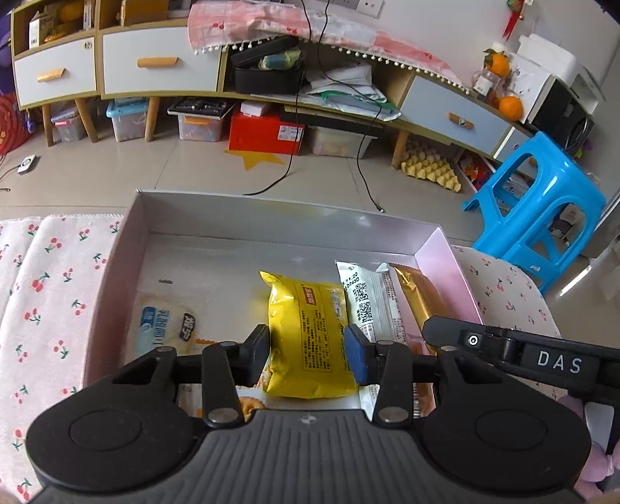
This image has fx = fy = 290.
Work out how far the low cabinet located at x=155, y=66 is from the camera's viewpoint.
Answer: 55.9 cm
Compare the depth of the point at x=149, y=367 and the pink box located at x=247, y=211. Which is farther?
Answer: the pink box located at x=247, y=211
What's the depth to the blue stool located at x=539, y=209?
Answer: 61.1 cm
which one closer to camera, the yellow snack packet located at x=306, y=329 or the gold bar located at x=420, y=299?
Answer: the yellow snack packet
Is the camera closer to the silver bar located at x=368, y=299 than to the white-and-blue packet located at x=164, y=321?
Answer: nope
